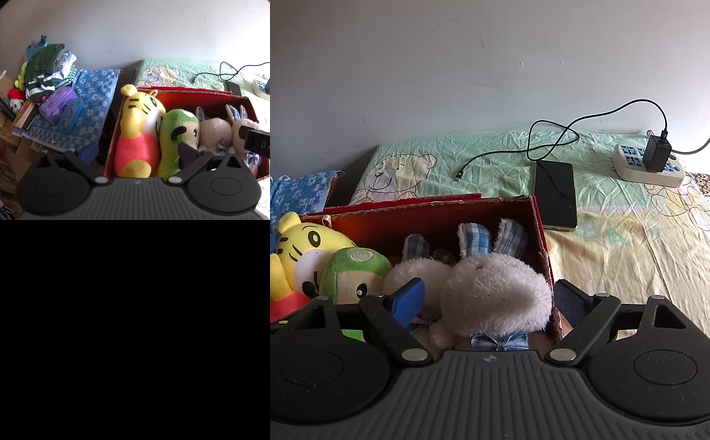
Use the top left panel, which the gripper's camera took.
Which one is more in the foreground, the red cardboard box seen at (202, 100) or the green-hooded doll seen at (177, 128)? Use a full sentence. The red cardboard box seen at (202, 100) and the green-hooded doll seen at (177, 128) differ in depth, and the closer of them is the green-hooded doll.
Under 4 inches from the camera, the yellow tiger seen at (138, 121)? No
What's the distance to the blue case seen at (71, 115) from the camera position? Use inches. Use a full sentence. The blue case seen at (71, 115) appears at a camera distance of 15.4 inches.
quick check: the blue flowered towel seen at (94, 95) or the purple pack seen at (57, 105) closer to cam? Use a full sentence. Checking the blue flowered towel seen at (94, 95) against the purple pack seen at (57, 105), the one with less depth is the purple pack.
